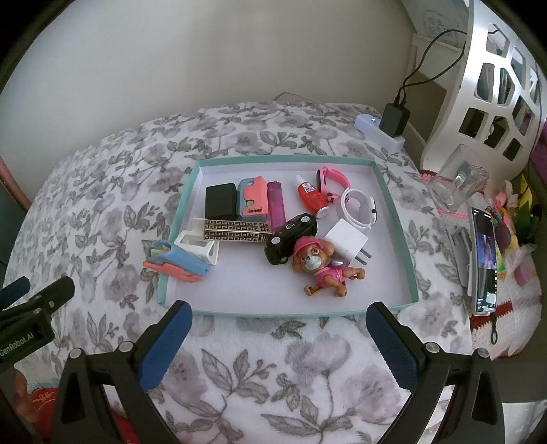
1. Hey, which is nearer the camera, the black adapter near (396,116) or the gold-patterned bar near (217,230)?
gold-patterned bar
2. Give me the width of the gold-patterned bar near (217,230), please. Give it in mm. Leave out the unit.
24
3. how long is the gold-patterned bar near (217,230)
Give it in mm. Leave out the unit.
77
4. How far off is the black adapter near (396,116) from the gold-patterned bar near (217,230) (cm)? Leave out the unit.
37.3
